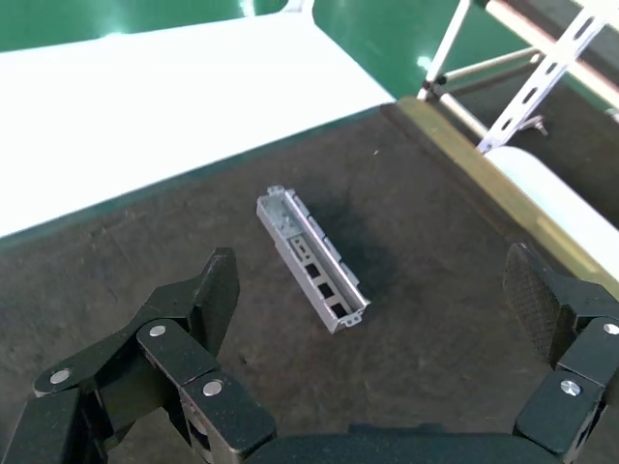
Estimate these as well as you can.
What's nearer the camera in this picture, pixel (x=275, y=90) or pixel (x=296, y=360)?
A) pixel (x=275, y=90) B) pixel (x=296, y=360)
Answer: B
ok so pixel (x=193, y=130) and pixel (x=415, y=20), which one is further away from the camera in this shot
A) pixel (x=415, y=20) B) pixel (x=193, y=130)
Answer: A
Need depth of pixel (x=19, y=141) from the camera.
A) 417 millimeters B) 253 millimeters
Answer: A
Let me check the distance from pixel (x=14, y=169) to pixel (x=275, y=90).
A) 176 millimeters B) 319 millimeters
Answer: B
From where this photo was taken, how far away is pixel (x=110, y=398)?
A) 31 millimeters B) 46 millimeters C) 68 millimeters D) 100 millimeters
Answer: D
What's the camera depth reading for pixel (x=14, y=169)?
A) 236 millimeters B) 399 millimeters C) 140 millimeters
Answer: B
What is the true 3D distance from pixel (x=193, y=130) to pixel (x=296, y=360)?
A) 306 millimeters B) 459 millimeters
Answer: A
I'd like to know the distance between pixel (x=415, y=20) and pixel (x=19, y=141).
A) 869 millimeters B) 1577 millimeters
Answer: B
